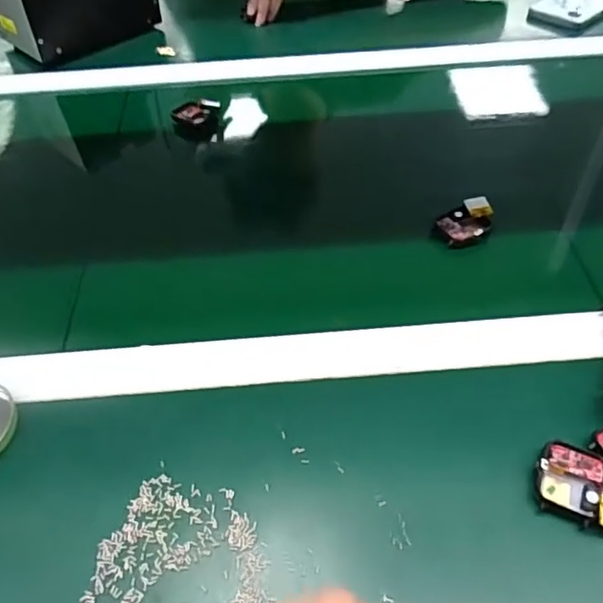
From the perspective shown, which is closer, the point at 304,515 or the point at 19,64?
the point at 304,515

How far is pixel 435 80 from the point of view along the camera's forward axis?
44.31 inches

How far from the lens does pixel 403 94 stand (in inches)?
44.48

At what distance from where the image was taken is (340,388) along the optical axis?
38.4 cm

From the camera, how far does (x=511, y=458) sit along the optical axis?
13.73 inches

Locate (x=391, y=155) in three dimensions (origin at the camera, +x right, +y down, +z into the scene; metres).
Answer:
(0.182, -0.294, 1.175)

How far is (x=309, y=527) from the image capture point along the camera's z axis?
12.75 inches

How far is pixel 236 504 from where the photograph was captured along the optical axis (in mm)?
333

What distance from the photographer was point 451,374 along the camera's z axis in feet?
1.301

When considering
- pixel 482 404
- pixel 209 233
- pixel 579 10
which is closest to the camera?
pixel 482 404

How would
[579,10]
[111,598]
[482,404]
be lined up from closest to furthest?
[111,598]
[482,404]
[579,10]

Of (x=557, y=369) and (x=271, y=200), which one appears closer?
(x=557, y=369)

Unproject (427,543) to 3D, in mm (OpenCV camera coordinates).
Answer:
(71, 136, 316)

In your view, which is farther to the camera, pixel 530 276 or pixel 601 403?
pixel 530 276

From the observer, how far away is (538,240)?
1.599ft

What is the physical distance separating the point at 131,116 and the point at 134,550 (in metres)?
0.680

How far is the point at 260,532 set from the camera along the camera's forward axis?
12.71 inches

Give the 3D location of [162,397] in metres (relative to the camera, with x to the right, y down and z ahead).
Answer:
(-0.093, 0.065, 0.380)

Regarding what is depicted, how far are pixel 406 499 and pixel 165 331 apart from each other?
0.226 meters

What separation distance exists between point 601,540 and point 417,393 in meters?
0.134

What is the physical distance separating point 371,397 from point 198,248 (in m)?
0.701
